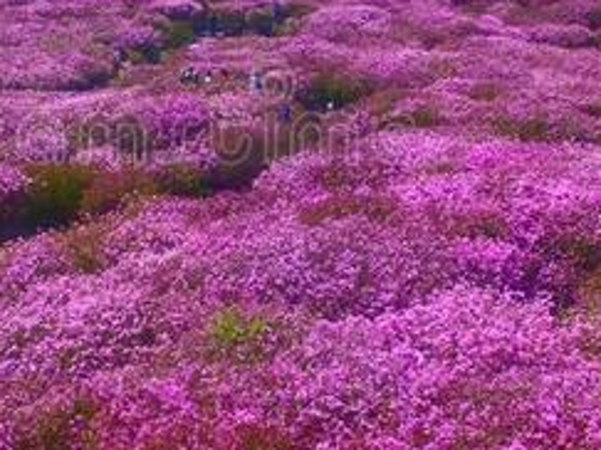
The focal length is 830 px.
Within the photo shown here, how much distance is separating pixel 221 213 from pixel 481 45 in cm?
1098

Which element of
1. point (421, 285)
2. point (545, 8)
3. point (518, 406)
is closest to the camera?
point (518, 406)

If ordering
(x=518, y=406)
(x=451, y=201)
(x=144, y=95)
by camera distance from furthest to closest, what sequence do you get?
(x=144, y=95) → (x=451, y=201) → (x=518, y=406)

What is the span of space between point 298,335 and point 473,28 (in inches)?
640

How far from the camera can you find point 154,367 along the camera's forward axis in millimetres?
7324

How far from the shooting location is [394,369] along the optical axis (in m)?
7.11

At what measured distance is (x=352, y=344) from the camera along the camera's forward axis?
746 centimetres

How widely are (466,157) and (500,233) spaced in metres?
2.64

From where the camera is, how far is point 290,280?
8.70m

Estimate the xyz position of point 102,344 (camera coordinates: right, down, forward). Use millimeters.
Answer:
(-1884, 1139, 7866)

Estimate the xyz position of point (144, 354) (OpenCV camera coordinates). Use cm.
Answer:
(-145, 119, 771)

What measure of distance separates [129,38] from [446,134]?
12.2 meters

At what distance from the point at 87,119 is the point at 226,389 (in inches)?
336

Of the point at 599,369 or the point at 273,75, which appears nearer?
the point at 599,369

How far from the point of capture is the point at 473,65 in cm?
1747

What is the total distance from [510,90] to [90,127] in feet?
24.4

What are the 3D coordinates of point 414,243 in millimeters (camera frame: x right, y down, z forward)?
(1150, 167, 9119)

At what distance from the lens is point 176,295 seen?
8519mm

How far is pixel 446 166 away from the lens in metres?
11.7

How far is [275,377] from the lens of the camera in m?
7.07

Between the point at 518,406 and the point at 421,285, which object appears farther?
the point at 421,285

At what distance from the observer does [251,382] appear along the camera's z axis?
23.1 ft

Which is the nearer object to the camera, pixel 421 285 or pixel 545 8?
pixel 421 285
